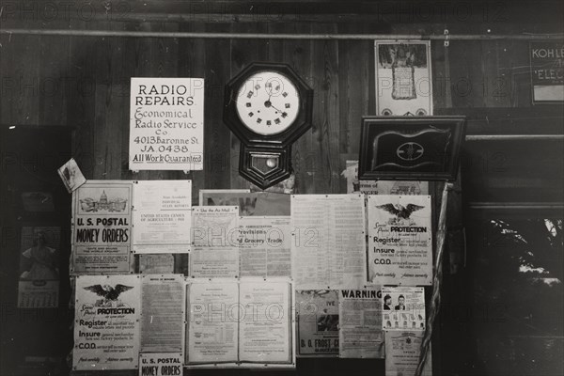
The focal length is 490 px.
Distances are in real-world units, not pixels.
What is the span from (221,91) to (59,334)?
1967 mm

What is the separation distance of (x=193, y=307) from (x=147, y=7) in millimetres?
2098

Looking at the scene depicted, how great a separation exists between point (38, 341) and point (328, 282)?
1985mm

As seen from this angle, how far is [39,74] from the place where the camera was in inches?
134

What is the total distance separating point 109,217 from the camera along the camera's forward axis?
331cm

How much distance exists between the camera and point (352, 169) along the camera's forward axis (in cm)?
335

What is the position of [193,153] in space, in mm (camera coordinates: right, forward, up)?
(-609, 3348, 235)

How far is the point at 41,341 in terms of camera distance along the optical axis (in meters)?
3.27

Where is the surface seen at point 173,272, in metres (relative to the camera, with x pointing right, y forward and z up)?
(-0.73, 3.29, -0.57)

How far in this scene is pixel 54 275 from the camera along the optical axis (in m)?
3.30

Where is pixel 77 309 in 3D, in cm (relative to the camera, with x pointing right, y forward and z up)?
(-136, 325, -81)

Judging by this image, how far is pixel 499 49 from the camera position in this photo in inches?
137

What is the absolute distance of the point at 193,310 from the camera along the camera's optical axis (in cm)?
326

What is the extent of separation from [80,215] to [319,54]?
199 centimetres

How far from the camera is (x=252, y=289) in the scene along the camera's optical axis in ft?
10.7

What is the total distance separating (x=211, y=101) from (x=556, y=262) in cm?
266

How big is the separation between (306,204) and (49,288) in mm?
1823

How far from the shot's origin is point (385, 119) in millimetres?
3113
